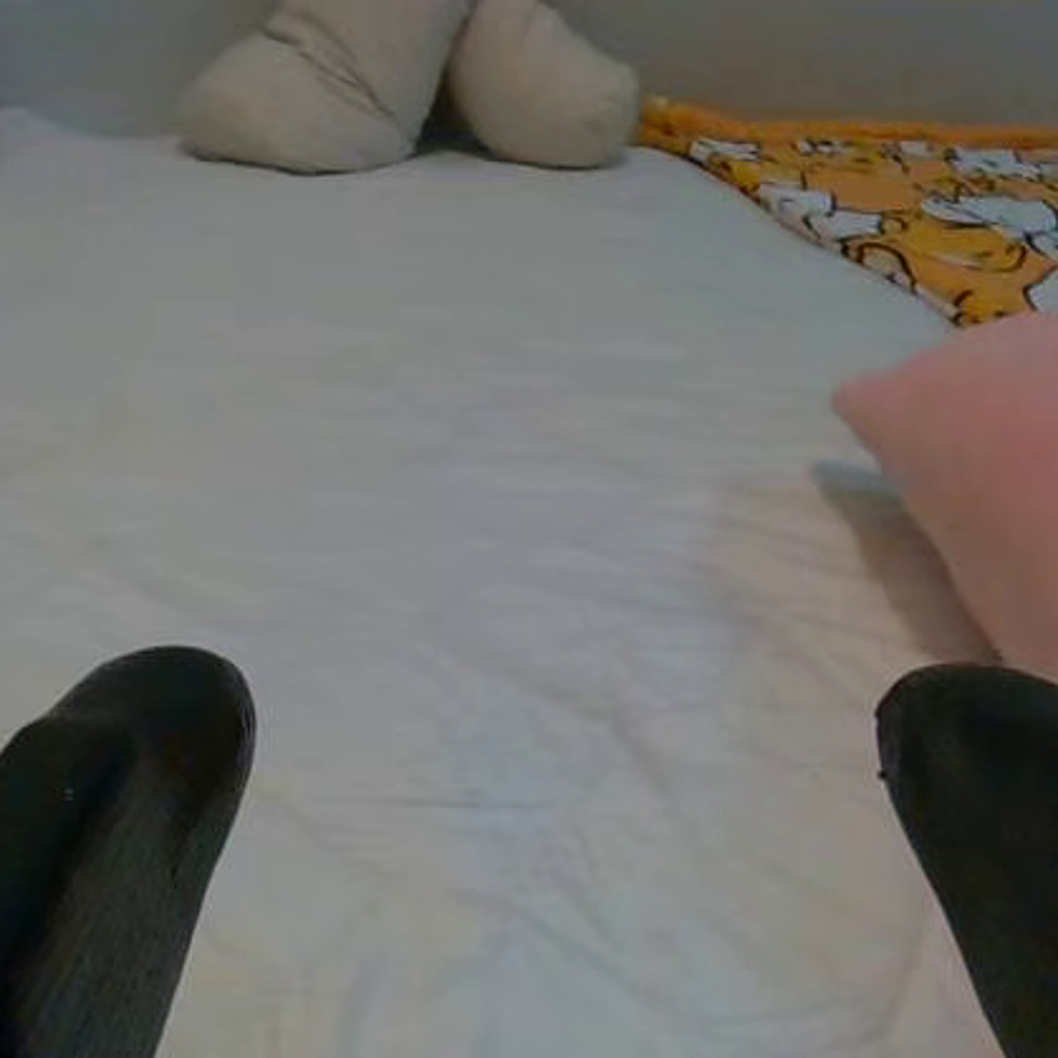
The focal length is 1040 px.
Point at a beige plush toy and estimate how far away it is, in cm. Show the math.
Location: (329, 89)
Edge pixels: (190, 87), (637, 87)
Size in pixels = 637 − 190 = 447 px
True size ≈ 43.7 cm
Depth = focal length × true size / size in pixels = 1040 × 43.7 / 447 = 101.7 cm
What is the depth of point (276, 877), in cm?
30.2
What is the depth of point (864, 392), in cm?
49.7
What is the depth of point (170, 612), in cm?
40.8
